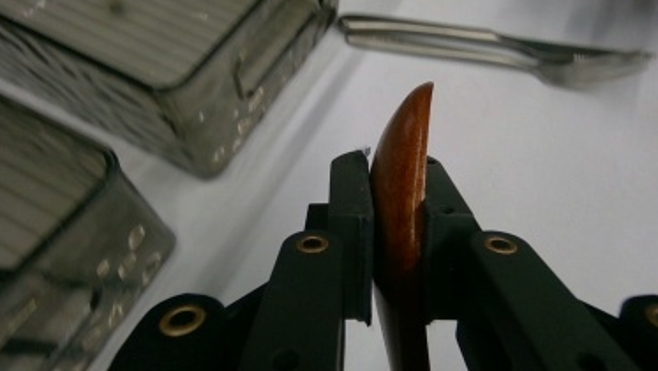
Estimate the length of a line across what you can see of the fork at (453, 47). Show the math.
True size ≈ 20.6 cm
Edges: (344, 32), (632, 73)
Size in the image = √((632 − 344)² + (73 − 32)²) = 291 px
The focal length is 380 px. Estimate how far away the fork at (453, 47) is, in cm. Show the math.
Distance from the camera = focal length × true size / size in the image = 380 × 20.6 / 291 = 26.9 cm
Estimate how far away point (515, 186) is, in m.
0.217
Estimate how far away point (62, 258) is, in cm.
11.5
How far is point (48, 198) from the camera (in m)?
0.186
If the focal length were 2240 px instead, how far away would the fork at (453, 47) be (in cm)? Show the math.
Distance from the camera = focal length × true size / size in the image = 2240 × 20.6 / 291 = 158.6 cm
